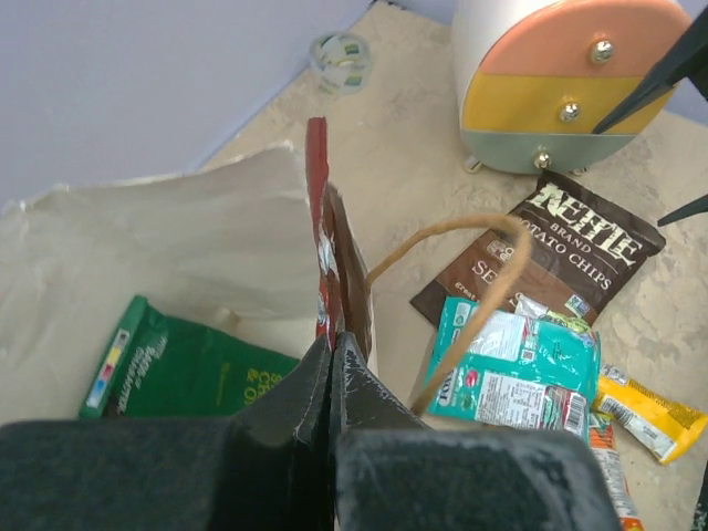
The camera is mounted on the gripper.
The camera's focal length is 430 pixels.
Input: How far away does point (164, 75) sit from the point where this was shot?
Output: 51.0 centimeters
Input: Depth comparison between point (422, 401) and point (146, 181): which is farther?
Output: point (422, 401)
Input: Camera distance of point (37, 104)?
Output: 40.7 centimeters
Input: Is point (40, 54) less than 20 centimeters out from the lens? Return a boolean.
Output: false
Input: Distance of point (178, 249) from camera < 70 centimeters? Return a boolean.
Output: true
